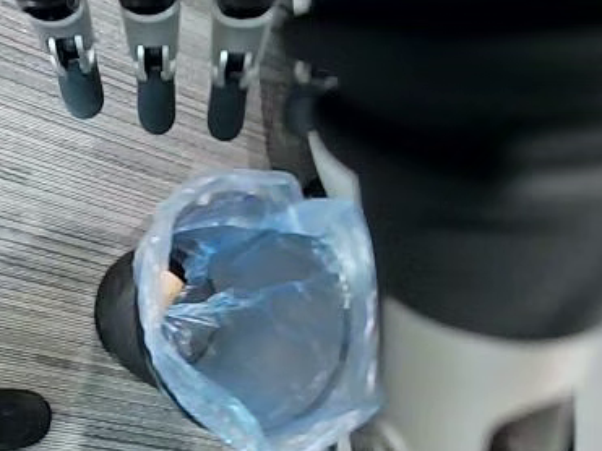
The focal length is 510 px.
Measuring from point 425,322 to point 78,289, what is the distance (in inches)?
22.49

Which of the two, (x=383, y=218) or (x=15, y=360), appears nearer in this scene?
(x=383, y=218)

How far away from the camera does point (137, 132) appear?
2.037 ft

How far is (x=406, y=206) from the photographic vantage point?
2.54 inches

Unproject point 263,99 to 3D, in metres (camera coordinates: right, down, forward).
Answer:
(-0.055, -0.184, 0.733)

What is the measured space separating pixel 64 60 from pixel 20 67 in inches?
19.48

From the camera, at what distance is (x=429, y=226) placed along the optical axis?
0.064 m

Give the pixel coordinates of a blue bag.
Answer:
[262, 336]

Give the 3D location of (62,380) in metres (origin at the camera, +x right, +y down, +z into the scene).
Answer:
(-0.269, 0.176, 0.551)

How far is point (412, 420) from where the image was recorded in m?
0.082

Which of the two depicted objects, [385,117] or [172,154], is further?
[172,154]

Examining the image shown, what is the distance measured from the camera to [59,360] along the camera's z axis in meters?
0.550

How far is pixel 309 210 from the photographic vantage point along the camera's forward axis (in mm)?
519

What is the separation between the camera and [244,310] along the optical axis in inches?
21.92

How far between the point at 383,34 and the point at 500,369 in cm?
4.6

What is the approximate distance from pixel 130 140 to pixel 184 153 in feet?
0.239

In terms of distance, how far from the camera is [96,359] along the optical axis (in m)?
0.573

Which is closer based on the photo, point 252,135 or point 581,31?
point 581,31
